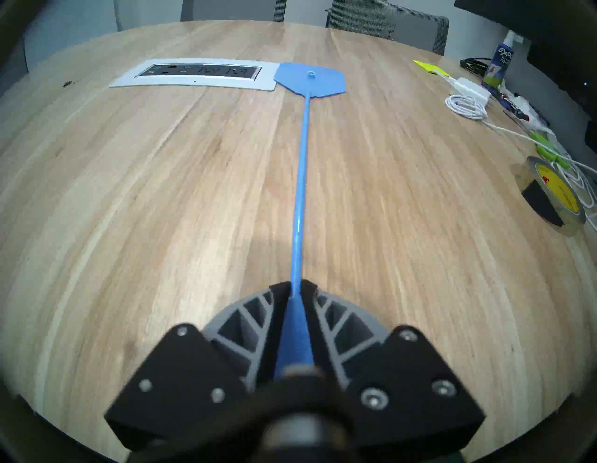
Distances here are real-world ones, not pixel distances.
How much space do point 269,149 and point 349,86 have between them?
0.208 meters

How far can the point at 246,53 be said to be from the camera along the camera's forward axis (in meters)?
0.378

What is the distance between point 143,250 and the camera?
131 mm

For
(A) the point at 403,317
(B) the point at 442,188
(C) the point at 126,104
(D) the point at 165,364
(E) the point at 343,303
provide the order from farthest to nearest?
(C) the point at 126,104, (B) the point at 442,188, (A) the point at 403,317, (E) the point at 343,303, (D) the point at 165,364

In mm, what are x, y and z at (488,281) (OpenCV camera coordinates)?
(138, 39, 142)

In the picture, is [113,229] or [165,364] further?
[113,229]

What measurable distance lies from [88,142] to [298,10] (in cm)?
249.3

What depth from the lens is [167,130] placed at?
8.24 inches

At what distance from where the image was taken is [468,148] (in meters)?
0.253

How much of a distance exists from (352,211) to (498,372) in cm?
14.2

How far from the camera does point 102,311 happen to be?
0.106m

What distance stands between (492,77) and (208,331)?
32.07 inches

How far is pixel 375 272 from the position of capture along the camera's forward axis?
139mm

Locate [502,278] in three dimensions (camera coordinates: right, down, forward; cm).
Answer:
(15.5, 3.9, 14.5)

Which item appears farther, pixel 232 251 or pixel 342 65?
pixel 342 65

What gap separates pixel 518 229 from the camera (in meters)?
0.178

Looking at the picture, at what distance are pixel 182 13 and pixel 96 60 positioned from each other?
2.159 feet

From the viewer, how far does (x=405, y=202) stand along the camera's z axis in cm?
18.0

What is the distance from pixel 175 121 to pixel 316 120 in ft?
0.490

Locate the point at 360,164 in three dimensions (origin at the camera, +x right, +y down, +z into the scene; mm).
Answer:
(60, -57, 204)

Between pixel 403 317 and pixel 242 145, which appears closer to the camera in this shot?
pixel 403 317

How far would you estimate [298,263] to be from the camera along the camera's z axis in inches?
5.32

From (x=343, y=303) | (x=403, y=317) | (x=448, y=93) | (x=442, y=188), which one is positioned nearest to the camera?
(x=343, y=303)
